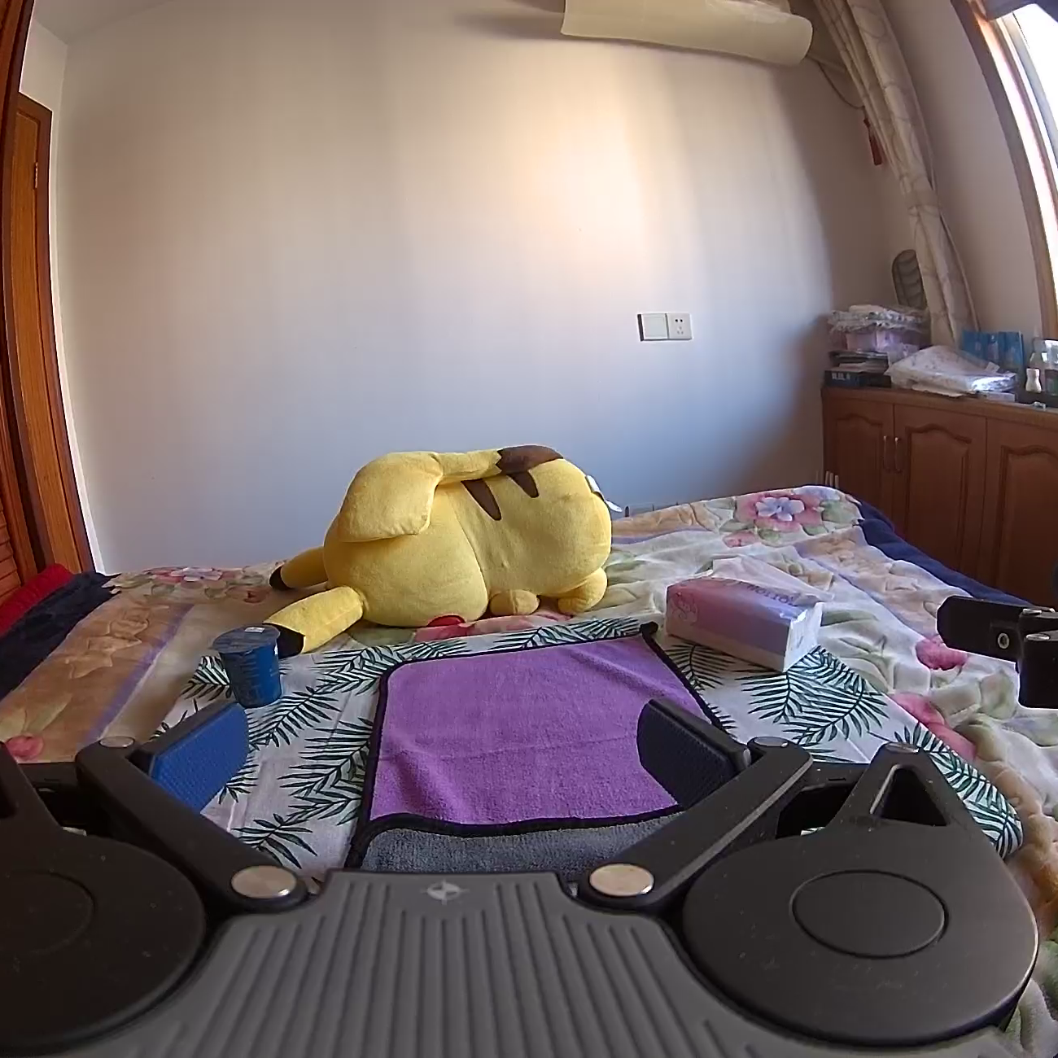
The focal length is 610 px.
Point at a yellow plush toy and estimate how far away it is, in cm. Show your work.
Location: (434, 534)
Endpoints: (423, 452), (447, 614)
Apparent size = sqrt((447 - 423)**2 + (614 - 452)**2) = 164 px
Real size ~ 21.5 cm
Depth = focal length * real size / apparent size = 610 * 21.5 / 164 = 80.0 cm
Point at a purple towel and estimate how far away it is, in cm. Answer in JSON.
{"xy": [492, 740], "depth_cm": 48.1}
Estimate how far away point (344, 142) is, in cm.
150.5
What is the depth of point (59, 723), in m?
0.54
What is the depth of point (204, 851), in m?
0.07
